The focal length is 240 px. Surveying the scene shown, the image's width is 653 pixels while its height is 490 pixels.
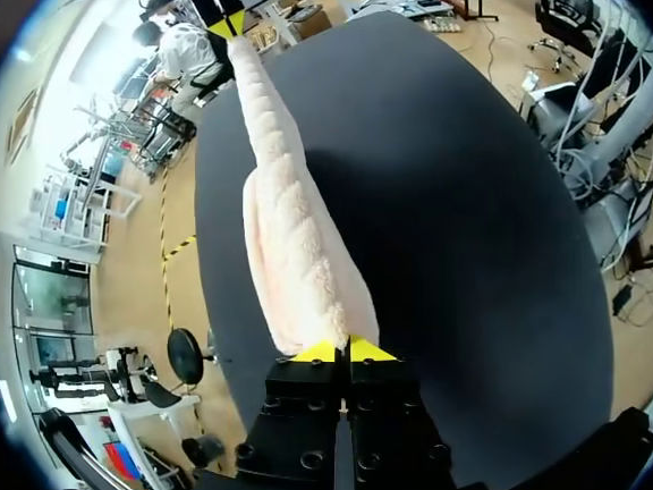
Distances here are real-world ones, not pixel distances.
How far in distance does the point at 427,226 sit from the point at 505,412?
0.305 m

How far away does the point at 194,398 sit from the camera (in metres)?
1.311

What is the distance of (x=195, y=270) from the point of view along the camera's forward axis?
154.3 centimetres

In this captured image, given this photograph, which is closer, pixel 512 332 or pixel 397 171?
pixel 512 332

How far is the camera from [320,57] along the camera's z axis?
0.462m

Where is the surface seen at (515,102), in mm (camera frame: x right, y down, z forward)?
(1211, -936, 987)

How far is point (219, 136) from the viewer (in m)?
0.531

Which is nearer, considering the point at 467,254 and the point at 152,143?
the point at 467,254

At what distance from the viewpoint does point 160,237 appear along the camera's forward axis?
6.040ft

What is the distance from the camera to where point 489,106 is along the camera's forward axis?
0.965 feet

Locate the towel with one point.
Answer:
(297, 246)

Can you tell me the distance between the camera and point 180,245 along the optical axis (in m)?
1.673

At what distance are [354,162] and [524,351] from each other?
0.384 meters

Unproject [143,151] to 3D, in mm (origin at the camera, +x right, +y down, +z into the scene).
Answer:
(-1993, -996, 1886)

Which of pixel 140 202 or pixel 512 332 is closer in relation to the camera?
pixel 512 332

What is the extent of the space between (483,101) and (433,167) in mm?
181

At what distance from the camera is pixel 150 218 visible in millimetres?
2006

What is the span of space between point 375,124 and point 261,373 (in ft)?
1.540
